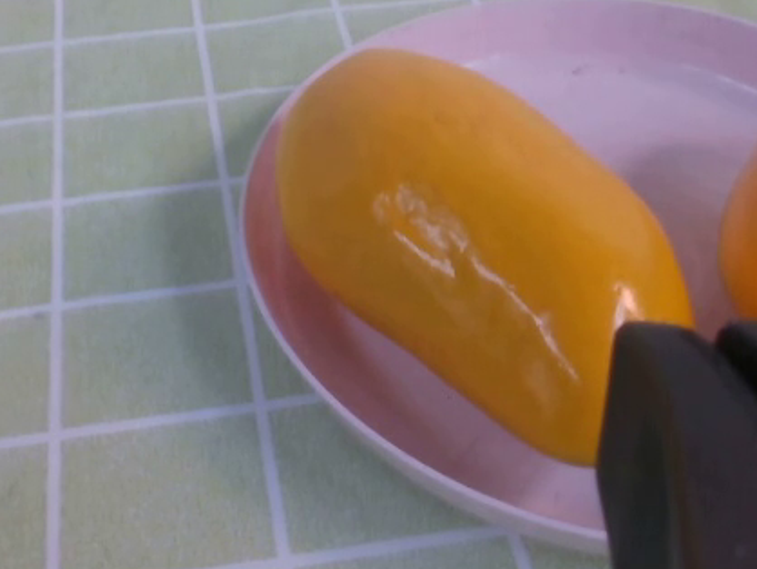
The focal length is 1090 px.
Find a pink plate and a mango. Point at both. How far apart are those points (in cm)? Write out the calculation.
Pink plate: pixel (658, 86), depth ≈ 33.6 cm
Mango: pixel (440, 207), depth ≈ 23.3 cm
Difference in the image plane ≈ 8.8 cm
Depth difference = 33.6 − 23.3 = 10.3 cm
Distance = √(difference in the image plane² + depth difference²) = √(8.8² + 10.3²) = 13.5 cm
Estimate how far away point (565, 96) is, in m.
0.34
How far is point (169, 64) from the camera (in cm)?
36.3
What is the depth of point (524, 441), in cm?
22.6
